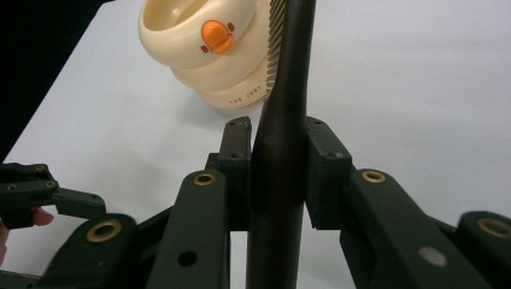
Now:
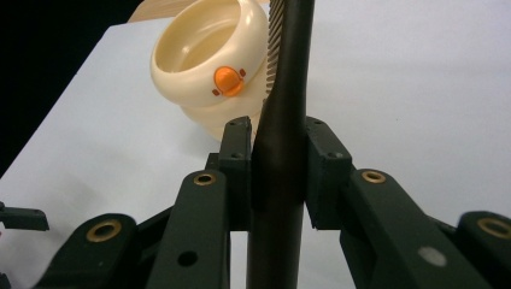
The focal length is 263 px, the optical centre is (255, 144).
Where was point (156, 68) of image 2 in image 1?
[143, 27]
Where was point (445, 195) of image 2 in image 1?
[443, 148]
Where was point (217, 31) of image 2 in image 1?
out of view
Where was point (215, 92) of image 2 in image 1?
[203, 48]
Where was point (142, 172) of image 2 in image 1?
[140, 144]
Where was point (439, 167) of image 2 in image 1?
[438, 120]
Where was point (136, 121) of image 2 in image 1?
[133, 94]
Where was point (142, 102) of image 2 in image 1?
[139, 76]
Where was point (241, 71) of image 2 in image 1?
[229, 25]
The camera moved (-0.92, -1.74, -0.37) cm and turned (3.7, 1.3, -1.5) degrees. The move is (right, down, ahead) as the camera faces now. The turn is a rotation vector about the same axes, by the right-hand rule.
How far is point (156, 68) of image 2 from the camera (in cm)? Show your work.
In image 1: (143, 27)
Lens distortion: small
With the camera's turn undone = (143, 27) rotated by (-3.7, -1.3, 1.5) degrees = (142, 43)
Parallax in y = 43 − 68 = -25 px
Pixels from centre = 43 − 144 = -101 px
Depth = (focal length × move down − pixels from centre × move ahead) ÷ parallax = (263 × (-1.74) − (-101) × (-0.37)) ÷ (-25) = (-457.62 − 37.37) ÷ (-25) = -494.99 ÷ (-25) = 19.8 cm
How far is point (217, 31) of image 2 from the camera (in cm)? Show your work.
In image 1: out of view, so can't triangulate
Depth by eye ≈ 23.9 cm
